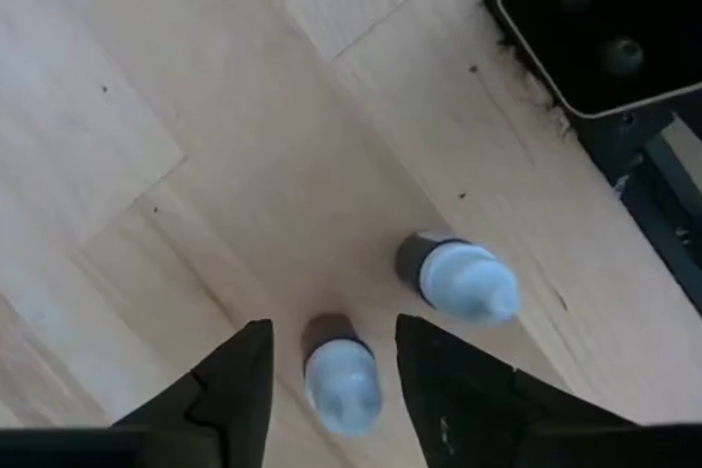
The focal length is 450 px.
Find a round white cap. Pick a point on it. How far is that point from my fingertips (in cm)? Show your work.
Where the fingertips would meet: pixel (332, 328), depth ≈ 11.0 cm
Round white cap: pixel (344, 390), depth ≈ 10.5 cm
Forward = object depth − fingertip depth = 10.5 − 11.0 = -0.5 cm
Right of the fingertips ≈ 0.2 cm
Down from the fingertips ≈ 1.4 cm
Total distance = √(forward² + right² + down²) = √((-0.5)² + 0.2² + 1.4²) = 1.5 cm
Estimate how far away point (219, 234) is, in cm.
12.9
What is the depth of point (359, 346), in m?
0.118
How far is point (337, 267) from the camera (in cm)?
13.1
